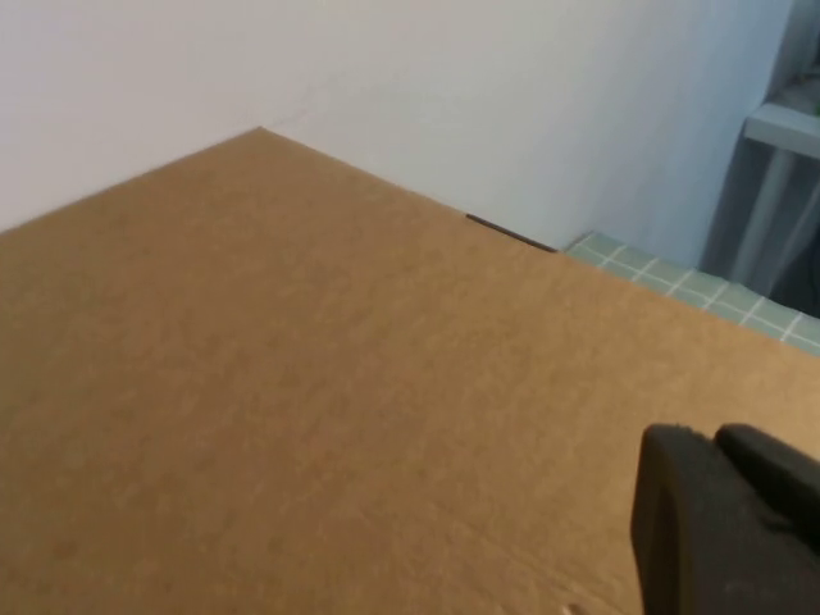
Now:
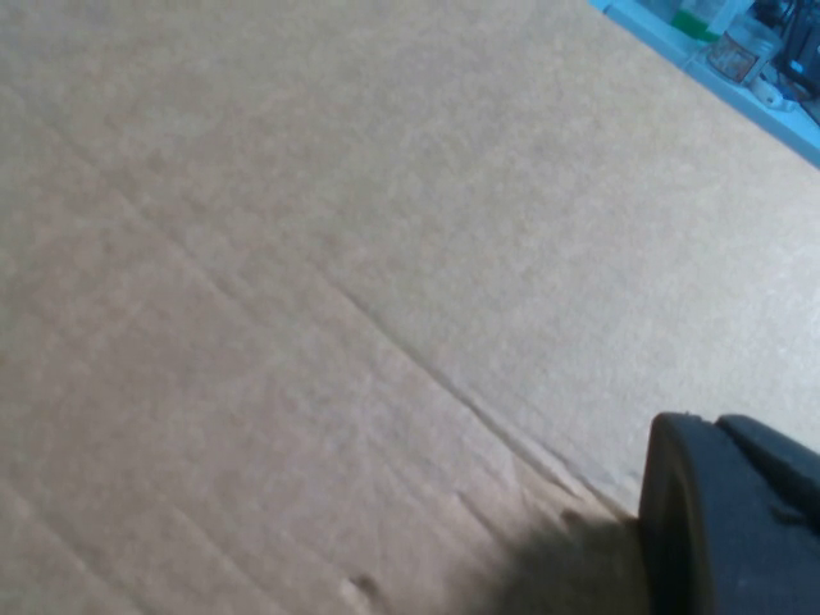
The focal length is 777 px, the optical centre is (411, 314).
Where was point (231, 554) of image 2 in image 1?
out of view
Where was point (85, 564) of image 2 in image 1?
out of view
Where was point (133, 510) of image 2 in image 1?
out of view
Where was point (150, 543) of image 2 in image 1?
out of view
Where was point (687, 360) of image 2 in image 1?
hidden
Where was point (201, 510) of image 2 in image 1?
out of view
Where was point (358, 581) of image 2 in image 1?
out of view
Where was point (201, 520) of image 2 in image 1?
out of view
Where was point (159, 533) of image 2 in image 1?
out of view
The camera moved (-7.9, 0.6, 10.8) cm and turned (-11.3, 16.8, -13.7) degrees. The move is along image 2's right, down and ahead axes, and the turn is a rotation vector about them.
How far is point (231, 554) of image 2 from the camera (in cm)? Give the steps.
Same point in image 1: out of view, so can't triangulate
Depth by eye: about 13.4 cm
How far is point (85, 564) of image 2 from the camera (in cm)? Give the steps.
Same point in image 1: out of view, so can't triangulate
Depth by eye: about 12.5 cm
